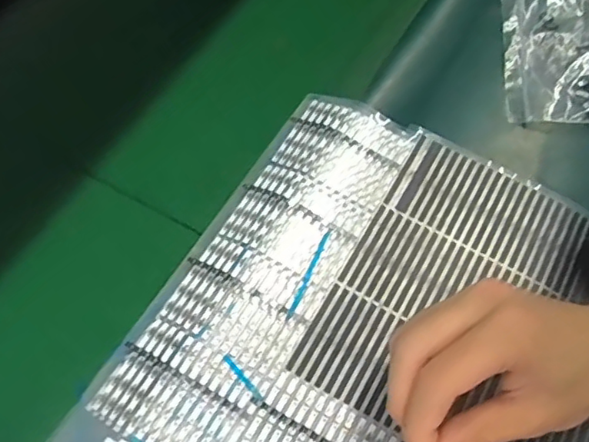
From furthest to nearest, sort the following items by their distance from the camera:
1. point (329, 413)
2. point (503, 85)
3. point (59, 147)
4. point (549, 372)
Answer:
1. point (59, 147)
2. point (503, 85)
3. point (329, 413)
4. point (549, 372)

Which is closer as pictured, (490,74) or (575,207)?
(575,207)

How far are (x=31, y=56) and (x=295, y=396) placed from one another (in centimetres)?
36.7

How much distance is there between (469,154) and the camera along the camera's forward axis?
408mm

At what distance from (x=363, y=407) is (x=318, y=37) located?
28.8 cm

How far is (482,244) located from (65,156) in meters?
0.368

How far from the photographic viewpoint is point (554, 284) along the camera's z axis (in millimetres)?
369

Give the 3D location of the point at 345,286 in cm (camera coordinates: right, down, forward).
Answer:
(3.2, 4.1, 37.3)

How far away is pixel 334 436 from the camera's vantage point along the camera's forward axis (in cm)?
33.5

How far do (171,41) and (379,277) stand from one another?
286 millimetres

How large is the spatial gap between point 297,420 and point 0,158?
13.89 inches

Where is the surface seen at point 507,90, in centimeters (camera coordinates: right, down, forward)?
(16.0, -9.9, 43.4)

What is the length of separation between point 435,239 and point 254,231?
11.8cm

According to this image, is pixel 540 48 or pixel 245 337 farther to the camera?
pixel 540 48

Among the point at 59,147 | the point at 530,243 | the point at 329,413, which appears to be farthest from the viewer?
the point at 59,147

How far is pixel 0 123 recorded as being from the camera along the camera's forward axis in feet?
1.722

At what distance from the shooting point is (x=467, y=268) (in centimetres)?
37.8

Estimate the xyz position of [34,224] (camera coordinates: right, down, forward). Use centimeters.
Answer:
(-22.6, 0.3, 55.0)

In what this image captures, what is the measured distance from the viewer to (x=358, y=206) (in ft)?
1.300

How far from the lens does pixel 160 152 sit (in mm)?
538

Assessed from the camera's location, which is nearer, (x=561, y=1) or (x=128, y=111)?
(x=561, y=1)

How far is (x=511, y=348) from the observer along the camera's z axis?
0.838 ft

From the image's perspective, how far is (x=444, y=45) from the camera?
1.470 ft
